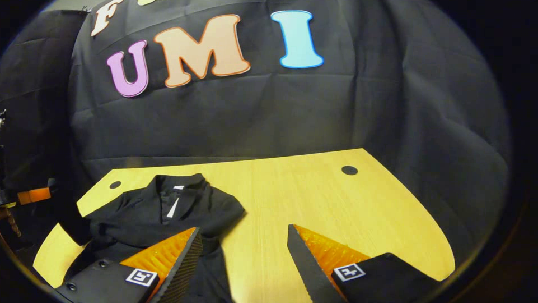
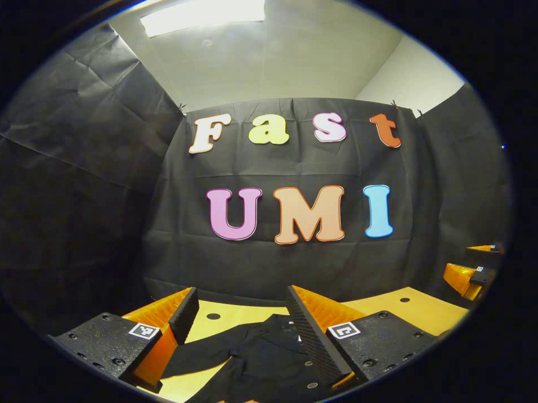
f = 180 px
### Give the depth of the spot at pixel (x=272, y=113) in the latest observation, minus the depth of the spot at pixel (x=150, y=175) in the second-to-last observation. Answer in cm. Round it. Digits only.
38

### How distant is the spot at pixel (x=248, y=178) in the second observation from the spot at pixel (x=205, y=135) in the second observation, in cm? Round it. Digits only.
49

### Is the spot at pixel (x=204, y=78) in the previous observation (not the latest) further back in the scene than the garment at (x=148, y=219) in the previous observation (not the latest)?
yes

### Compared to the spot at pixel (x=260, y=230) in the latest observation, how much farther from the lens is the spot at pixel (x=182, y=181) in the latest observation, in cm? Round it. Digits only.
14

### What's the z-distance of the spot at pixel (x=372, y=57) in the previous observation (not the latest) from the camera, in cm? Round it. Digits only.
57

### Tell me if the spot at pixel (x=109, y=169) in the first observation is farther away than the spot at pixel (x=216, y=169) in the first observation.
yes

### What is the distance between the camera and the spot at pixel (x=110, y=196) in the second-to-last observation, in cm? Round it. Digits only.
45

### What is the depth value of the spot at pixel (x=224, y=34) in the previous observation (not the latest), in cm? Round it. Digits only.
56

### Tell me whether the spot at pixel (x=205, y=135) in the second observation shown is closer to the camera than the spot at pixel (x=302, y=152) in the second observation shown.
no

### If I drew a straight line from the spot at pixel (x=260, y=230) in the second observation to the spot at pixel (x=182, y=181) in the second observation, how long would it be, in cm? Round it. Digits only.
58

